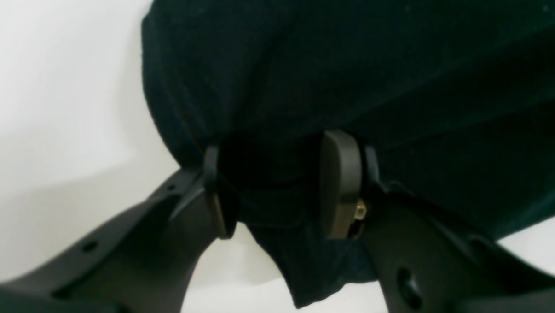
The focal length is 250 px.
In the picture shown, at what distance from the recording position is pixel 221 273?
0.517 feet

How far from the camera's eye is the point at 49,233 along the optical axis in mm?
161

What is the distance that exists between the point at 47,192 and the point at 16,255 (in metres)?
0.07

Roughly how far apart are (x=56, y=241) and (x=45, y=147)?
0.218 ft

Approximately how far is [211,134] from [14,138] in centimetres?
11.6

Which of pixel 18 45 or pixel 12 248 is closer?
pixel 18 45

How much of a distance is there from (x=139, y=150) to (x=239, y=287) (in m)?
0.10

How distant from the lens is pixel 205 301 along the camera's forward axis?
16.7 cm

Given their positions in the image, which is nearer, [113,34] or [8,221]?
[113,34]

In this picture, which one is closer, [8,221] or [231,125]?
[231,125]

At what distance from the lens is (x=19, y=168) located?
14.5cm

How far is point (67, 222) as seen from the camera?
15.5 centimetres

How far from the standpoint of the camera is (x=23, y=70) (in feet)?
0.41

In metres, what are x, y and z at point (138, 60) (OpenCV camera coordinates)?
(-0.060, -0.042, 0.112)

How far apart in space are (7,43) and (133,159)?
0.247 feet

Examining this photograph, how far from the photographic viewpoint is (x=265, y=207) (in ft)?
0.39

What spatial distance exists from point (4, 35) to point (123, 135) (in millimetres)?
67

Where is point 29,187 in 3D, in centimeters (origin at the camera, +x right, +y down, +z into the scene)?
(-14.5, 1.8, 15.0)

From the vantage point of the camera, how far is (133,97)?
122 millimetres

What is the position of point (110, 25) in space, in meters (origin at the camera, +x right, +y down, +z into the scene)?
(-0.072, -0.057, 0.112)

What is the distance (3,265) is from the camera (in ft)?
0.58
